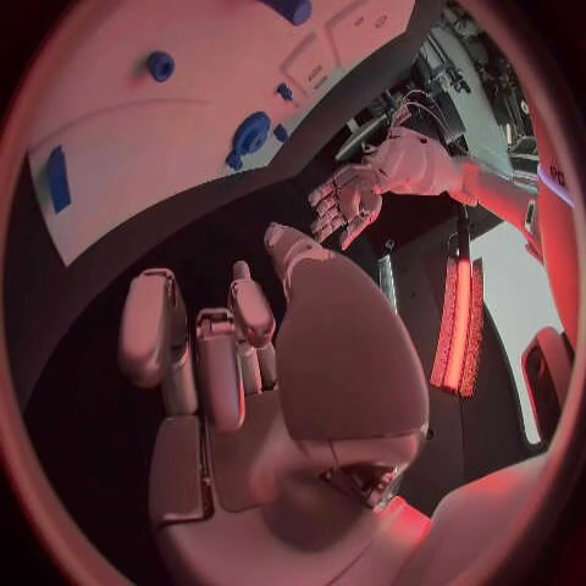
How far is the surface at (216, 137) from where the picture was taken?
14.8 cm

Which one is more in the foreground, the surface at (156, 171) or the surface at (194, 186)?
the surface at (156, 171)

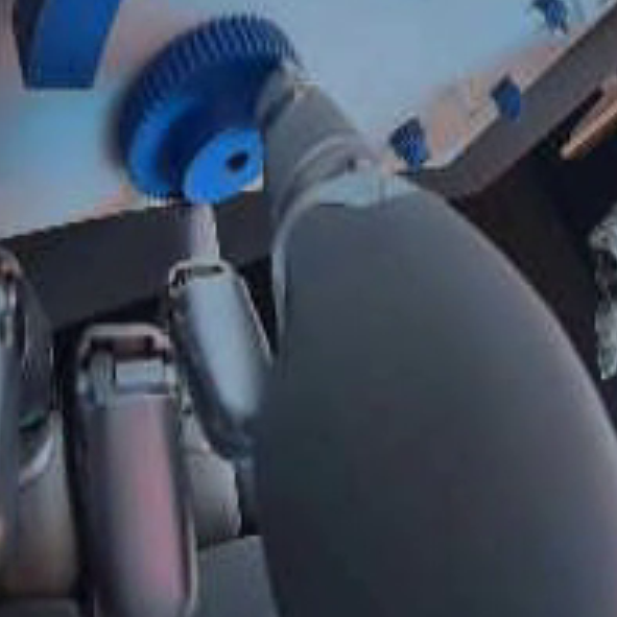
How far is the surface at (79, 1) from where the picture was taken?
4.8 cm

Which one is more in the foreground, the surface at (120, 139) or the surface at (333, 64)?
the surface at (120, 139)

